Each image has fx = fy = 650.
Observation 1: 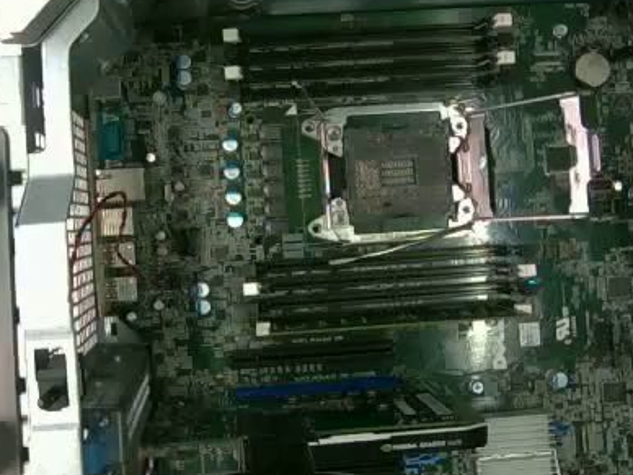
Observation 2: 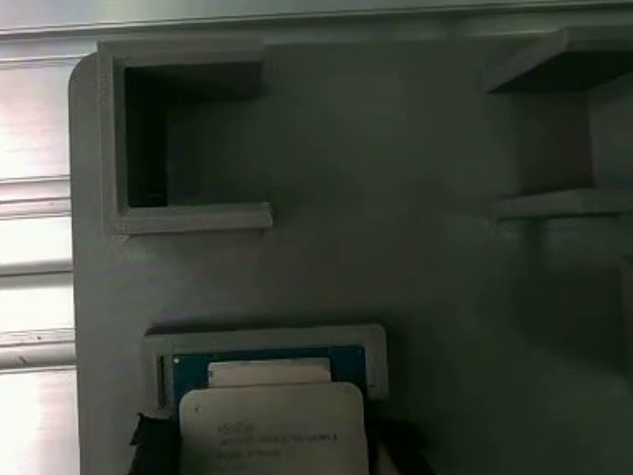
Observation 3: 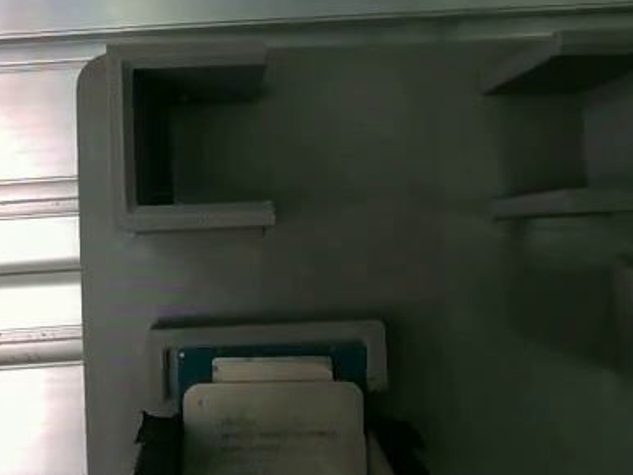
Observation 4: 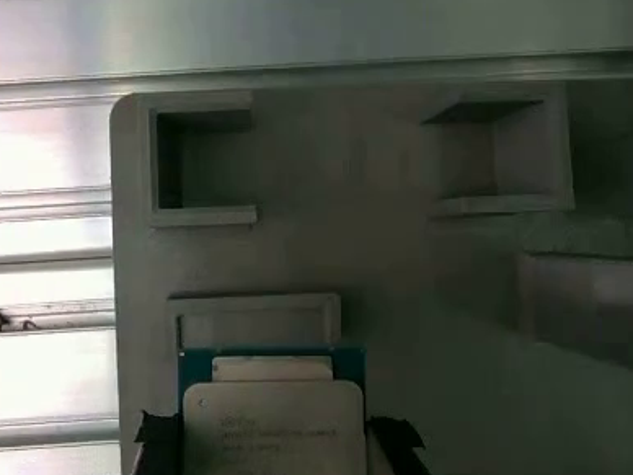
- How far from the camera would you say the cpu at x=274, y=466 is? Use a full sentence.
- Along the camera's viewing axis, the cpu at x=274, y=466 is 0.154 meters out.
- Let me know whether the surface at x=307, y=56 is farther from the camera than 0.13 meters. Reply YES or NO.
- YES
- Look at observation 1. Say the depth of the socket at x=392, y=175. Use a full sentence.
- The socket at x=392, y=175 appears at a camera distance of 0.365 meters.
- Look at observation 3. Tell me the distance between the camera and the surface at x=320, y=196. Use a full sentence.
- In camera coordinates, the surface at x=320, y=196 has a depth of 0.170 meters.
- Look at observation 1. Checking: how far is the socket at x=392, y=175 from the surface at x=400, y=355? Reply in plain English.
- Straight-line distance, the socket at x=392, y=175 to the surface at x=400, y=355: 0.099 meters.
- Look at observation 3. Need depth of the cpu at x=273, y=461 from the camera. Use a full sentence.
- Relative to the camera, the cpu at x=273, y=461 sits at a depth of 0.154 meters.
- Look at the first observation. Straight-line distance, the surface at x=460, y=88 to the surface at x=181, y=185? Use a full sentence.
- The surface at x=181, y=185 lies at a distance from the surface at x=460, y=88 of about 0.165 meters.
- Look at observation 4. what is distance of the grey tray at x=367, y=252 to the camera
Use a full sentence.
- From where the picture was taken, the grey tray at x=367, y=252 is about 0.229 meters away.
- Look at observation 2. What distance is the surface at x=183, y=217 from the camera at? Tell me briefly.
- The depth at the surface at x=183, y=217 is 0.124 meters.
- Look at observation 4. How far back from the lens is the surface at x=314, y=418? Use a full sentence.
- The surface at x=314, y=418 lies at roughly 0.155 meters from the camera.
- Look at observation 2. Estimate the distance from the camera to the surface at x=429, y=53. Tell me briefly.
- The surface at x=429, y=53 is at a depth of 0.169 meters.
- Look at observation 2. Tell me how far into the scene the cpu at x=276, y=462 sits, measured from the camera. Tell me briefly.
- The cpu at x=276, y=462 is at a depth of 0.152 meters.
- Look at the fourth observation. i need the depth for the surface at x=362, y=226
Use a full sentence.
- The surface at x=362, y=226 lies at roughly 0.229 meters from the camera.
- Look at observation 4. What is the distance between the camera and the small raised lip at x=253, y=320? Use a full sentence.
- Looking through the camera, the small raised lip at x=253, y=320 is about 0.213 meters away.
